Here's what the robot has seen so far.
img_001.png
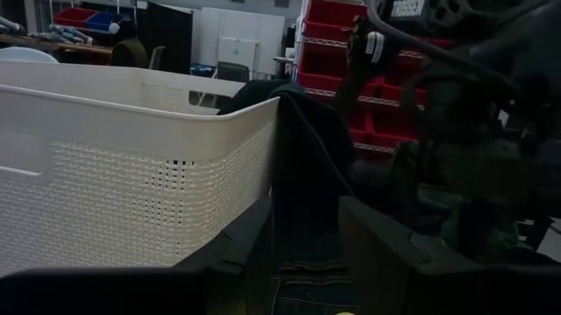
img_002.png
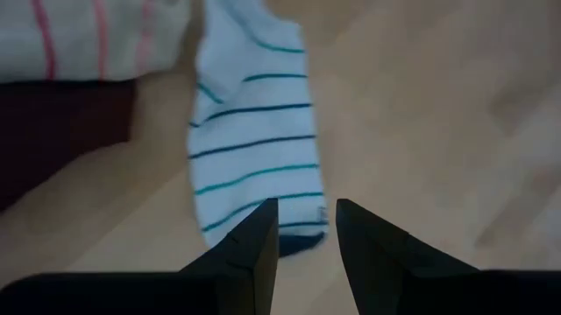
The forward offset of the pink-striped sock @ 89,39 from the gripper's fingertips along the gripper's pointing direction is 0.042m.
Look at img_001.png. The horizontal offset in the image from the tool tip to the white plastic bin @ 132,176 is 0.111m left.
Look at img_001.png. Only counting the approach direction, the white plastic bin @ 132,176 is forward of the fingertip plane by 0.078m.
